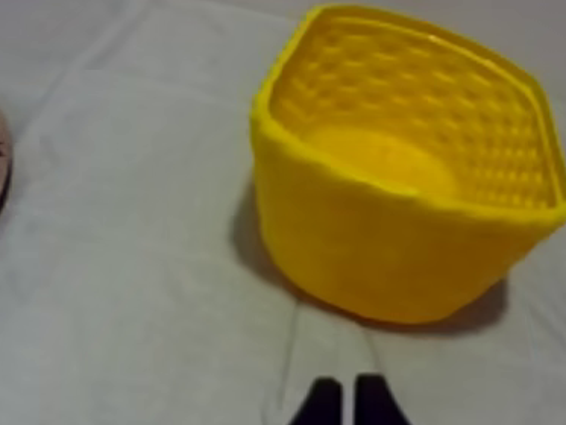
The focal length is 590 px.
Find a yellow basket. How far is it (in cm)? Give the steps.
Location: (445, 220)
Opposite edges: (252, 110), (549, 233)
Size in pixels = √((549 - 252)² + (233 - 110)²) = 321 px
Physical size ≈ 16.1 cm
Distance from the camera = focal length · physical size / size in pixels = 590 · 16.1 / 321 = 29.6 cm
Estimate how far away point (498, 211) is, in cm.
27.5
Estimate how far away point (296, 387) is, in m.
0.302
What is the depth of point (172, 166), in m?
0.387
